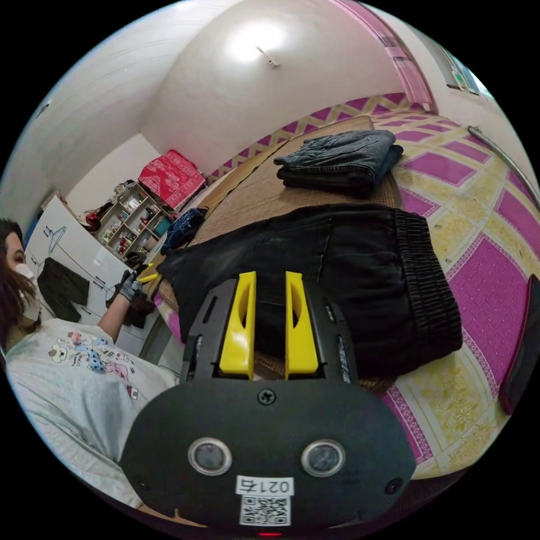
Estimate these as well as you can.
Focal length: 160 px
Quick one: depth of the surface at (397, 234)?
around 16.8 centimeters
I'm trying to figure out how much farther back the surface at (388, 199) is than the surface at (378, 384). Any idea?
around 13.4 centimeters
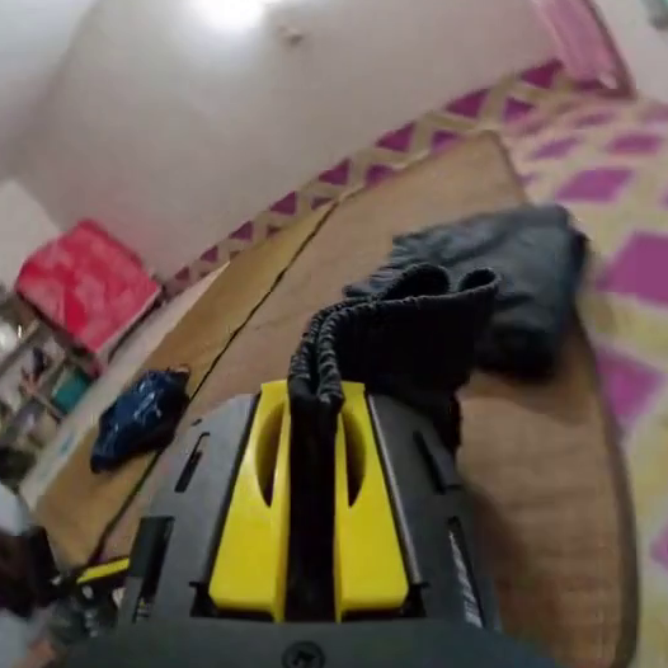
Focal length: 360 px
Quick one: depth of the surface at (291, 213)?
around 227.5 centimeters
I'm trying to figure out how much farther back the surface at (200, 281) is than the surface at (357, 170). Any idea?
around 88.2 centimeters
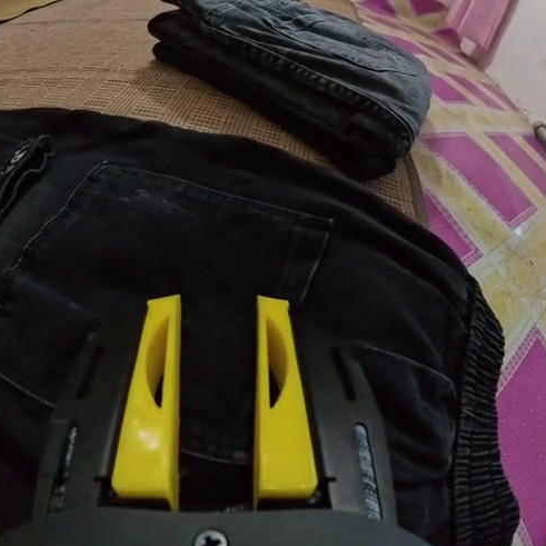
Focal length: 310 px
Quick one: depth of the surface at (105, 70)?
around 33.9 centimeters
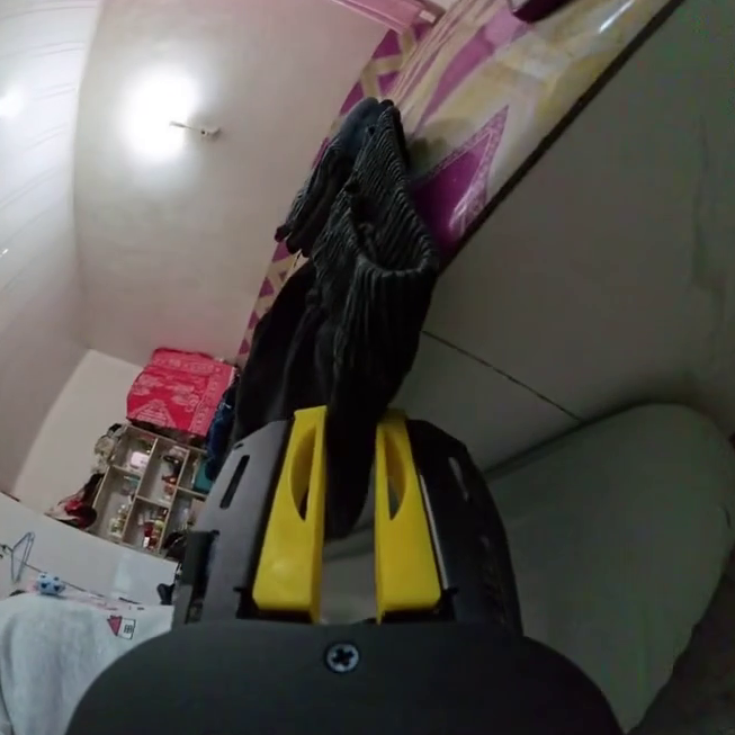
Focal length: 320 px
Quick one: depth of the surface at (448, 670)?
around 3.6 centimeters
